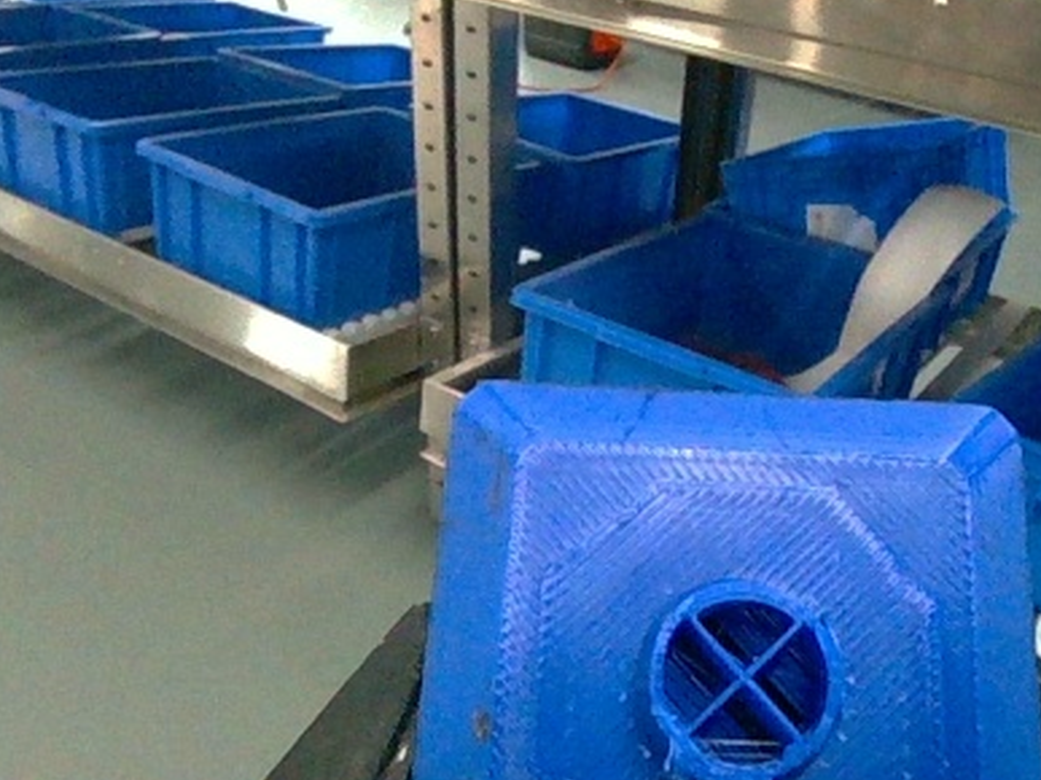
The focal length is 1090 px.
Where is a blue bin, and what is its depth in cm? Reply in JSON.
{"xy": [730, 743], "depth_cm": 6.9}
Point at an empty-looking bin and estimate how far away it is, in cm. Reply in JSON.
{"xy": [291, 211], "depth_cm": 128.8}
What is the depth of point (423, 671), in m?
0.08
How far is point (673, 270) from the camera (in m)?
1.43
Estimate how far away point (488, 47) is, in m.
1.16
